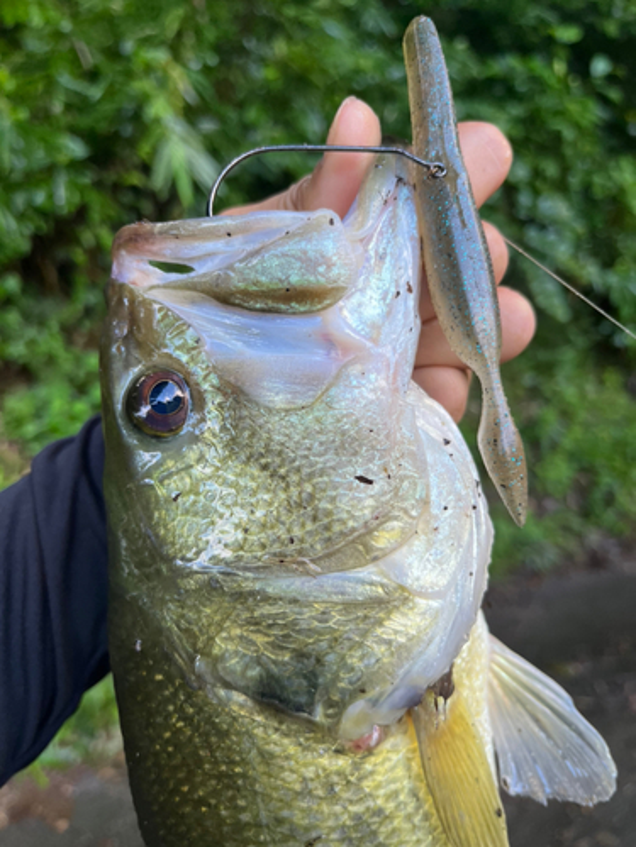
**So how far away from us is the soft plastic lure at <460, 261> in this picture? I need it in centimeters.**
17 centimeters

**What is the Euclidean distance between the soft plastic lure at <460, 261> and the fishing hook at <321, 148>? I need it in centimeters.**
4 centimeters

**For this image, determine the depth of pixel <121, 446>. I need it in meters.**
0.18 meters

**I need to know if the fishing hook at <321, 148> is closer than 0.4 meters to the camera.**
Yes

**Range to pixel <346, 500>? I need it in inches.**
7 inches

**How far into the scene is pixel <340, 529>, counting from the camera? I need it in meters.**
0.17 meters

